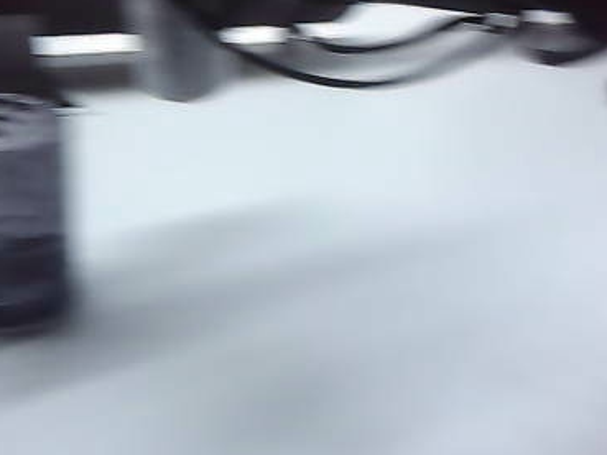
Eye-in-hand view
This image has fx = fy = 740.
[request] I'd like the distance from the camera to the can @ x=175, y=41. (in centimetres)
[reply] 40.0cm.
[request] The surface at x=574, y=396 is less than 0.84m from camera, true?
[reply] Yes.
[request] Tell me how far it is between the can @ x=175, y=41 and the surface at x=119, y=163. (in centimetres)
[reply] I get 17.2cm.
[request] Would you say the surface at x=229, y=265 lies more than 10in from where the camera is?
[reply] Yes.
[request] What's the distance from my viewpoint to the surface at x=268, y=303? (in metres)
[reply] Maybe 0.418m.
